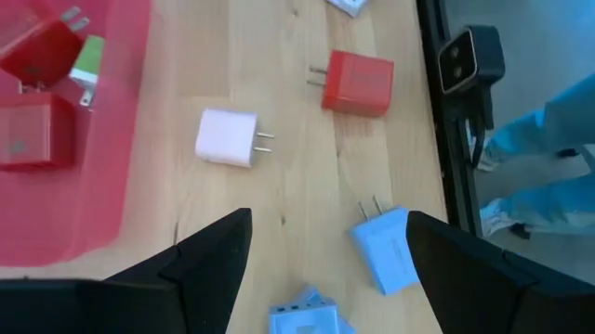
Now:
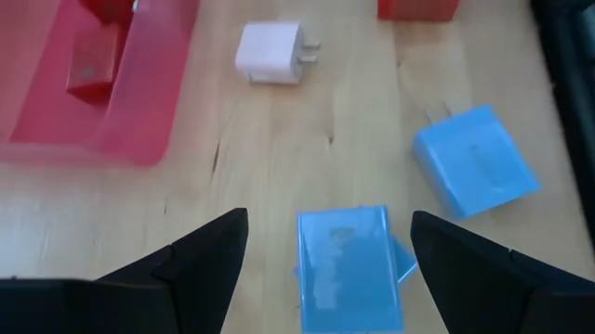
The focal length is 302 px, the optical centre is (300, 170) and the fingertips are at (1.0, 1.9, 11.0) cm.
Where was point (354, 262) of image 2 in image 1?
out of view
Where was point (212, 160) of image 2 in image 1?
[172, 236]
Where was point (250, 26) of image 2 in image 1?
[210, 112]
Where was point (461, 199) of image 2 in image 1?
[384, 281]
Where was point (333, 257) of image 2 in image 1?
out of view
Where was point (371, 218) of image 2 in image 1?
[327, 316]
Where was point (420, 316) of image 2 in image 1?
out of view
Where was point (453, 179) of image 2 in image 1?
[380, 265]
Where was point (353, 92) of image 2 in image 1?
[301, 177]
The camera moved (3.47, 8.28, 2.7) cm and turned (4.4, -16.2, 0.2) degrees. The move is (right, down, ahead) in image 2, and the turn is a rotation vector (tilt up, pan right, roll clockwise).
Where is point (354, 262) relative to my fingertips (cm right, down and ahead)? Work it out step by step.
Match in image 1: out of view, so can't triangulate
Depth by eye ≈ 13.4 cm
Right of the camera = (x - centre x) · depth / focal length = (354 - 300) · 13.4 / 302 = 2.4 cm
Down from the camera = (y - centre y) · depth / focal length = (262 - 170) · 13.4 / 302 = 4.1 cm
Offset = (right, down, depth) - fingertips = (2.4, 4.1, 13.4) - (1.0, 1.9, 11.0) = (1.4, 2.2, 2.4) cm
Between the fingers? no
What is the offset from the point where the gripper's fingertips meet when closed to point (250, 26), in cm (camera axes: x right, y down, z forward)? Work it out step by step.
Match in image 1: (210, 112)
Lens distortion: small
Corrected for the turn = (210, 112) rotated by (-4.4, 16.2, -0.2) degrees = (298, 138)
Disparity in y = 138 - 26 = 112 px
Pixels from centre = 138 - 170 = -32 px
Depth = (focal length · move down - pixels from centre · move ahead) / disparity = (302 · 8.28 - (-32) · 2.7) / 112 = (2500.56 - (-86.4)) / 112 = 2586.96 / 112 = 23.1 cm
Right of the camera = (x - centre x) · depth / focal length = (250 - 300) · 23.1 / 302 = -3.8 cm
Down from the camera = (y - centre y) · depth / focal length = (26 - 170) · 23.1 / 302 = -11.0 cm
Offset = (right, down, depth) - fingertips = (-3.8, -11.0, 23.1) - (1.0, 1.9, 11.0) = (-4.8, -12.9, 12.1) cm
Between the fingers? no
